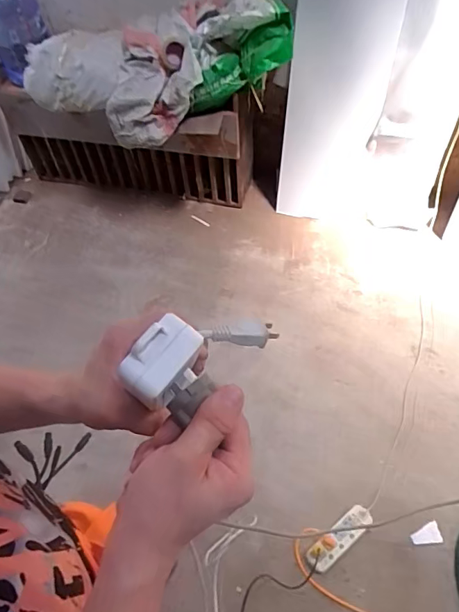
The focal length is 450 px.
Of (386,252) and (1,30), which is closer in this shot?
(1,30)

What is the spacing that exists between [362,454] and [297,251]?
0.865m

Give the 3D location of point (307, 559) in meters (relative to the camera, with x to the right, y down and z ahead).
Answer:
(0.210, 0.685, 1.193)

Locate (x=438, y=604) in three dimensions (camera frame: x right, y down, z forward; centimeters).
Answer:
(54.6, 77.9, 115.3)

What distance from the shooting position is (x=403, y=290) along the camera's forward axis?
2052 mm

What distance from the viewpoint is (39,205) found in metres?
2.084

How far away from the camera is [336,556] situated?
120.3 cm

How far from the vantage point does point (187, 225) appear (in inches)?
79.33

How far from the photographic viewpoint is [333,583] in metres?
1.177

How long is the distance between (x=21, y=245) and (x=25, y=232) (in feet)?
0.266

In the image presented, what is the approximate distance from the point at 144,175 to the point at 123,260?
442 millimetres

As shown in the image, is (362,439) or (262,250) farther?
(262,250)

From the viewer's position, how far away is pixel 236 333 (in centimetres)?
36.1

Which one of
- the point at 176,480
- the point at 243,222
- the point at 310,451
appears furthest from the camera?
the point at 243,222

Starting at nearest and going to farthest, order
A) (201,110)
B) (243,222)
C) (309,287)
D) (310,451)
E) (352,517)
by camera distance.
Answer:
(352,517) → (310,451) → (201,110) → (309,287) → (243,222)

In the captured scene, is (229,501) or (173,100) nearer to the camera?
(229,501)

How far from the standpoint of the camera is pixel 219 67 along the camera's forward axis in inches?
60.35

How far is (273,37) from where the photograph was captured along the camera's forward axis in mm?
1442

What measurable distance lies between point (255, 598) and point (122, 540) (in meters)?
1.109

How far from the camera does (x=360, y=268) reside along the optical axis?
2108 mm

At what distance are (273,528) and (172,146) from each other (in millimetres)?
1372

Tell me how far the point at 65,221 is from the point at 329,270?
1174mm

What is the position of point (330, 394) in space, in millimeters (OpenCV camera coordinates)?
(344, 301, 1519)
